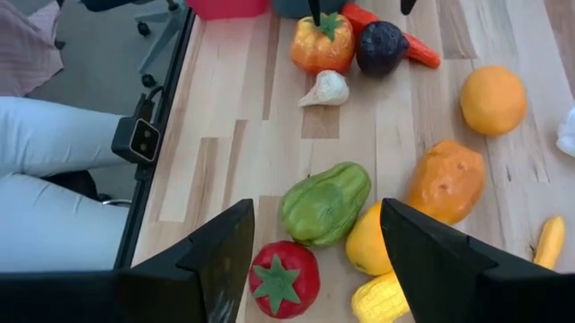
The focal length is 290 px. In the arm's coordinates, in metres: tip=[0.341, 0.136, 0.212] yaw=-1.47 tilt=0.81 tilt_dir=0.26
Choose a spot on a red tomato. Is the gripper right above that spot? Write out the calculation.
Red tomato: pixel (294, 274)
Where the gripper would land: (335, 268)
Error right in the image: about -0.033 m
Error up in the image: about -0.011 m
Image right, in the arm's axes = (cos(yaw), sin(yaw)) = (cos(-1.47), sin(-1.47)) = (0.101, -0.995)
Image up, in the arm's axes = (-sin(yaw), cos(yaw)) = (0.995, 0.101)
Move = error right * image right + error up * image up = -0.033 * (0.101, -0.995) + (-0.011) * (0.995, 0.101) = (-0.014, 0.032) m
Target = tip + move = (0.341, 0.136) + (-0.014, 0.032) = (0.327, 0.168) m
Distance to move = sqrt((-0.014)^2 + 0.032^2) = 0.035 m
Lined up (within 0.02 m)? 0.035 >= 0.02, so no
